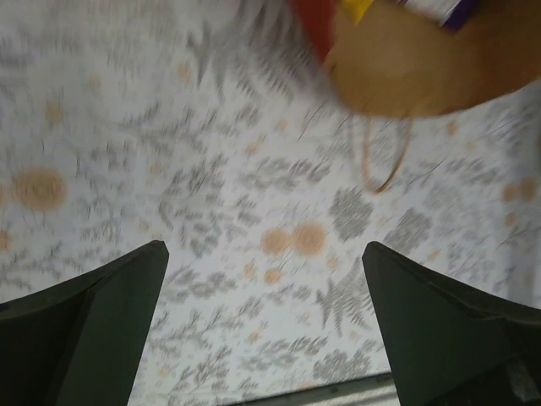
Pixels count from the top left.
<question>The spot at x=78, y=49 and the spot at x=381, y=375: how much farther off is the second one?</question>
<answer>Looks like 14.9 cm.</answer>
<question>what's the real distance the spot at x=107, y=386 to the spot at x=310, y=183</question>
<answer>Roughly 29.1 cm.</answer>
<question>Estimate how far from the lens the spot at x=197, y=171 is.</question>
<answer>It's about 32.1 cm away.</answer>
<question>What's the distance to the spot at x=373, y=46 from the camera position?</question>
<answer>36.8 cm.</answer>
